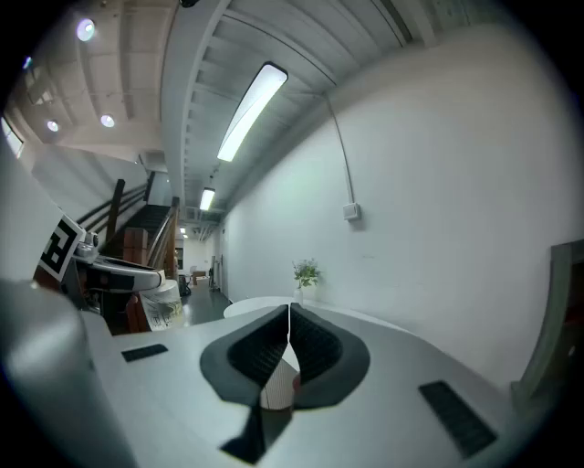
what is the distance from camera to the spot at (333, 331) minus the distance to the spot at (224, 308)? About -242 centimeters
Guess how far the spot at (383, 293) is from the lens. About 60 centimeters
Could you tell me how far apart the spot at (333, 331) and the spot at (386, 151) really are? About 91 centimeters
